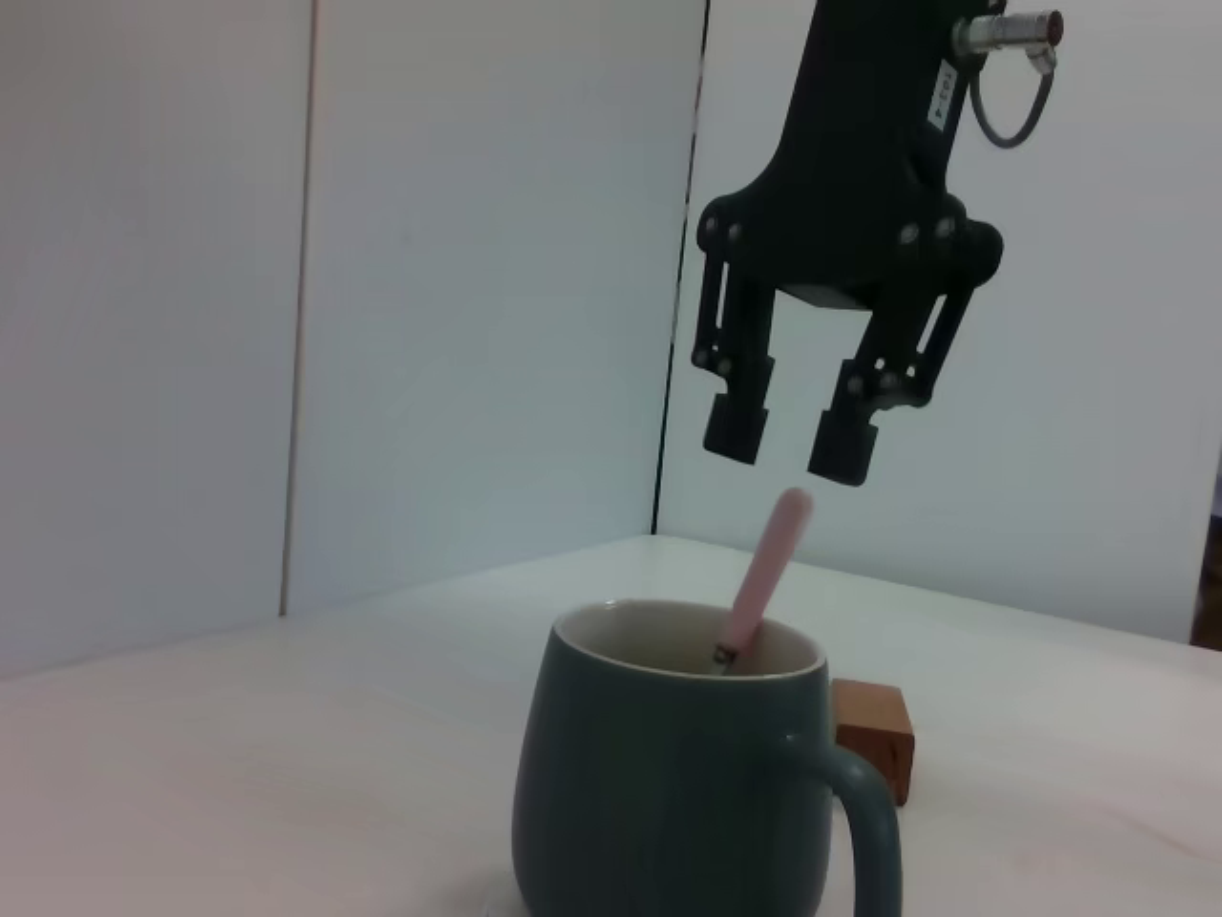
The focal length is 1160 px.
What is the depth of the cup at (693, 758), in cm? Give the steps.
Real size ≈ 9.3 cm
Edge pixels: (522, 758), (858, 758)
Apparent size = 858 - 522 = 336 px
Depth = focal length · real size / apparent size = 1160 · 9.3 / 336 = 32.1 cm
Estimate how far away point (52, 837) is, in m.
0.365
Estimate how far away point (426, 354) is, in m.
0.679
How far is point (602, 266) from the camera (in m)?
0.823
